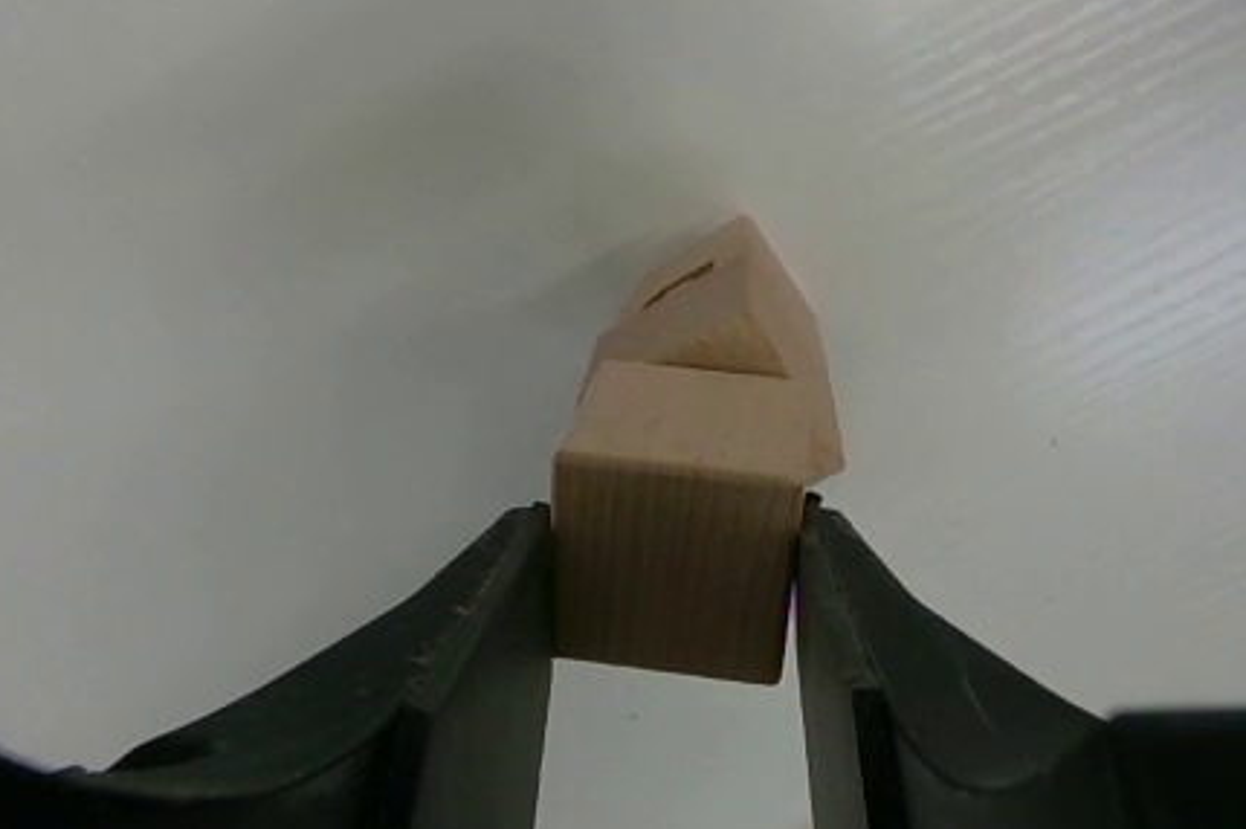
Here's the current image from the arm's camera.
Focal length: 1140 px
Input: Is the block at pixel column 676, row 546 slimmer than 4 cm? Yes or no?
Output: yes
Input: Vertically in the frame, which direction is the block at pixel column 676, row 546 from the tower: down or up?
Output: down
